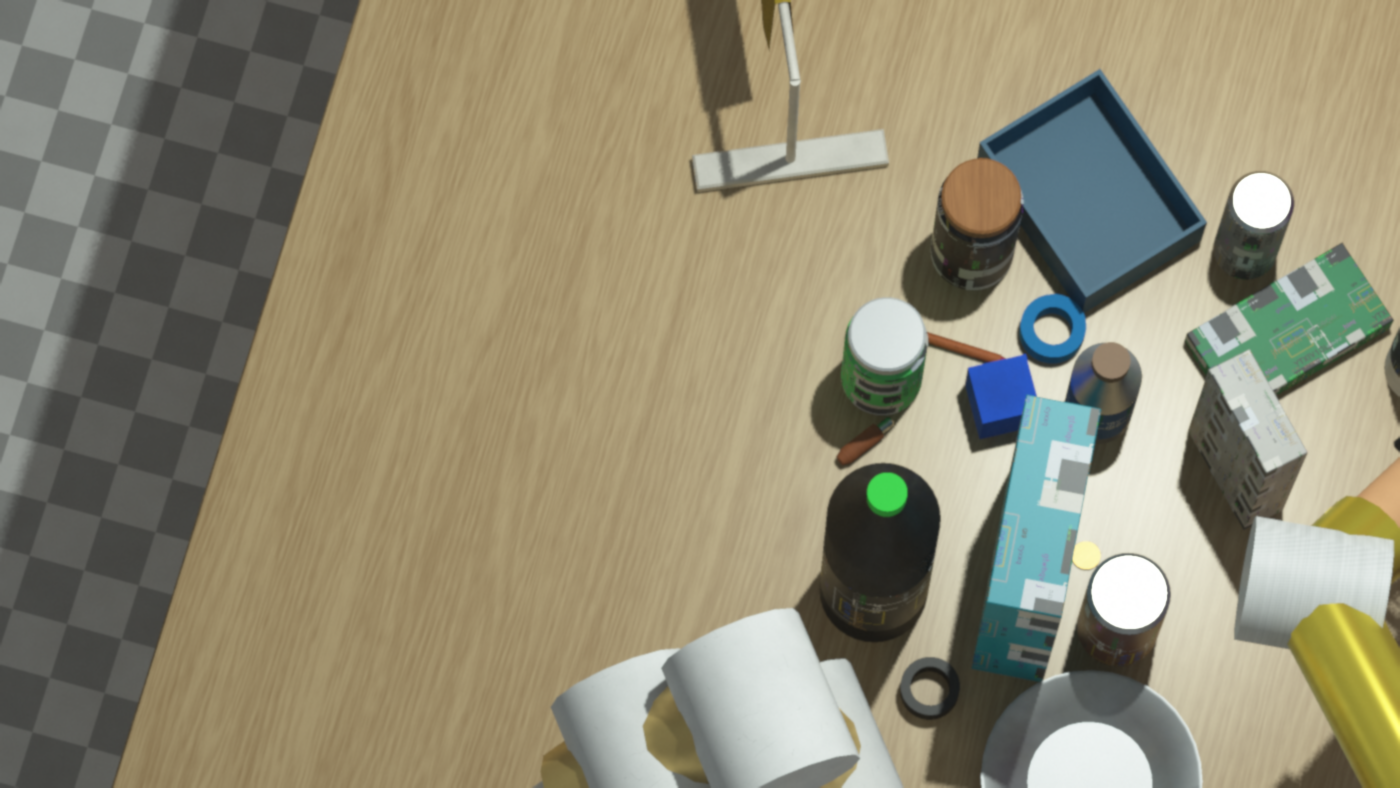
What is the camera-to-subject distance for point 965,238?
4187 millimetres

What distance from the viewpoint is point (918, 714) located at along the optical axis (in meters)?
4.208

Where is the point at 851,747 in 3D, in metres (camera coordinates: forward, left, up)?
(3.748, -0.108, -0.252)

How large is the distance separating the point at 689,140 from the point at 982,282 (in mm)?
274

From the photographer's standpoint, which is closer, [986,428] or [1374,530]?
[1374,530]

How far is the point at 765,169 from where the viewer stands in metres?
4.332

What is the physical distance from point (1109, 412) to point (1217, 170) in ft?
0.897

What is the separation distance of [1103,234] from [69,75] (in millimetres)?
1256

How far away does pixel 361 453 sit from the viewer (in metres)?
4.278

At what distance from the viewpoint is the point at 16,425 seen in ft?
16.511

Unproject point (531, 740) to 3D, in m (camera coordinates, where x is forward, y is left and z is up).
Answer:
(4.213, 0.135, -0.278)

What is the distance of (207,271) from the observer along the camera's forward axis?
5.075 meters

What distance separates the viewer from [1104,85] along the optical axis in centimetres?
431.8

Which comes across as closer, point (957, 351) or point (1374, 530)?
point (1374, 530)

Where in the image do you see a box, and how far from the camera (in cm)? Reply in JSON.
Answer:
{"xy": [1296, 321], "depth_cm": 428.3}

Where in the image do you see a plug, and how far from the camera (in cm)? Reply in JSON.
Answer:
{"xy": [864, 441], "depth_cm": 426.6}

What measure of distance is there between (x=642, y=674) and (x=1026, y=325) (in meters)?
0.625

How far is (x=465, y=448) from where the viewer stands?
427.9cm
